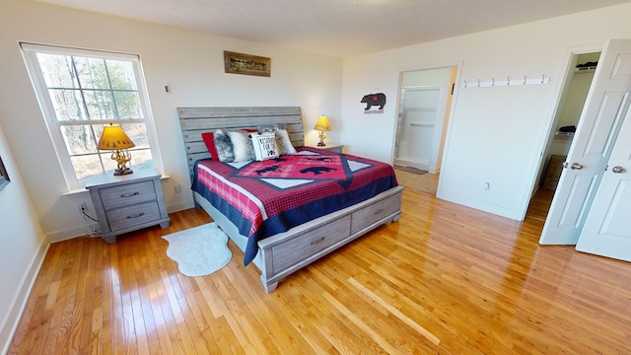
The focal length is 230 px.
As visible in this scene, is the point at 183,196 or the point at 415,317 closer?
the point at 415,317

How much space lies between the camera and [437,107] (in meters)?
4.77

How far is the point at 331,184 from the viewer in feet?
6.95

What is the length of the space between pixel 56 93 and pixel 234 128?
170cm

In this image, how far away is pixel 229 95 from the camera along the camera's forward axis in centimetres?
324

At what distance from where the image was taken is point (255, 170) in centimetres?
250

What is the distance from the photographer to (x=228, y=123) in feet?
10.6

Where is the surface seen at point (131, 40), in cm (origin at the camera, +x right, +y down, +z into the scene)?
(-193, -144, 246)

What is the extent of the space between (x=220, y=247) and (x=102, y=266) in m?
0.97

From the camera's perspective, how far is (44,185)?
2301 mm

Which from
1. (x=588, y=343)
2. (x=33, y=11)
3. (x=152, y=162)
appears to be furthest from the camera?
(x=152, y=162)

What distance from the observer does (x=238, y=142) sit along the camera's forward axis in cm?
292

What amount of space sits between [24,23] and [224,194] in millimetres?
2215

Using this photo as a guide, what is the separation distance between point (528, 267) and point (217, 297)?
2.64m

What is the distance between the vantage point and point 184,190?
124 inches

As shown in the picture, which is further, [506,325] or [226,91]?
[226,91]

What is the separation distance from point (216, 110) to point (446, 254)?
316 cm

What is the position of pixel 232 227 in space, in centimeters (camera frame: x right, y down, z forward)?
(-77, 46, 215)

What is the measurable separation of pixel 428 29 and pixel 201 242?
3.45 m

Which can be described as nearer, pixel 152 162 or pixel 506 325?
pixel 506 325

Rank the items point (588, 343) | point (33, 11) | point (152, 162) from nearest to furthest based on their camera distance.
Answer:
point (588, 343)
point (33, 11)
point (152, 162)

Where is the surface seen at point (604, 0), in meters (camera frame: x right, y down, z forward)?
(2.40, -1.47, 1.94)

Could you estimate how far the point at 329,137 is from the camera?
15.8 feet
